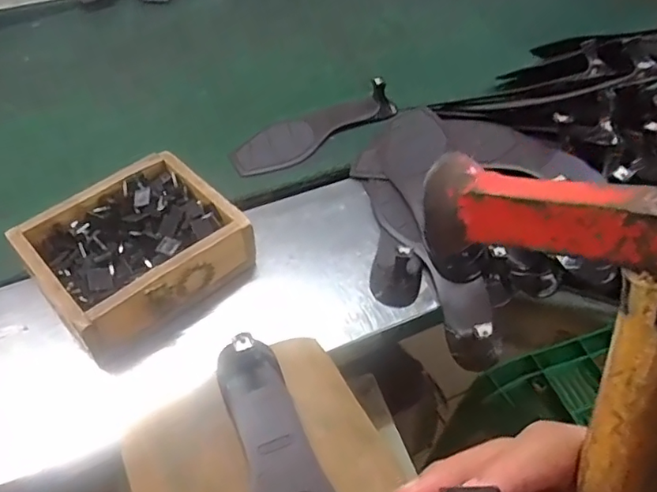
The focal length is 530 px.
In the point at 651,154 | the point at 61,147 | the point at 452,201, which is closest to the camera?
the point at 452,201

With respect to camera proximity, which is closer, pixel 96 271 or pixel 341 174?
pixel 96 271

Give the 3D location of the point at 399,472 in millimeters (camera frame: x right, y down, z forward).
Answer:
(53, 173, 409)

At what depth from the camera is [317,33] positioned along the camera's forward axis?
914 millimetres

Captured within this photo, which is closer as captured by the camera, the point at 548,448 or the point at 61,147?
the point at 548,448

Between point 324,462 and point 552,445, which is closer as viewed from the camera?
point 552,445

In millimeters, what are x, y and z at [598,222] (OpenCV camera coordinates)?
(73, -6, 149)

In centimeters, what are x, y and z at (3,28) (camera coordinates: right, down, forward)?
(-53.0, -35.5, 83.7)

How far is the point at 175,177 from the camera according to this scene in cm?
53.9

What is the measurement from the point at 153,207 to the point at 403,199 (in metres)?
0.262

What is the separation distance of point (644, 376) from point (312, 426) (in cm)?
28.2

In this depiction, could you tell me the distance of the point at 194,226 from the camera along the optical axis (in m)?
0.491

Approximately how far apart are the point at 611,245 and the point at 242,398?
12.60 inches

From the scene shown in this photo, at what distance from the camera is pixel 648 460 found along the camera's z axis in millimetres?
168

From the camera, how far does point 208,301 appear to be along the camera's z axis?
0.500 metres

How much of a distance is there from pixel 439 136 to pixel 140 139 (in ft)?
1.258

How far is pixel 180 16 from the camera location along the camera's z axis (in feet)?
2.904

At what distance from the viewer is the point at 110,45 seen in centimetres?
83.0

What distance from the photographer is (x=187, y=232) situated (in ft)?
1.617

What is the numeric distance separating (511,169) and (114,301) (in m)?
0.408

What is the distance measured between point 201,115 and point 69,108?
192 mm

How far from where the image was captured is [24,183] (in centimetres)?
64.2

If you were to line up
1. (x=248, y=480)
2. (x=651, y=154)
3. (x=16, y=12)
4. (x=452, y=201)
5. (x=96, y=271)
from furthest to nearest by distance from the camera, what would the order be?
(x=16, y=12) > (x=651, y=154) > (x=96, y=271) > (x=248, y=480) > (x=452, y=201)
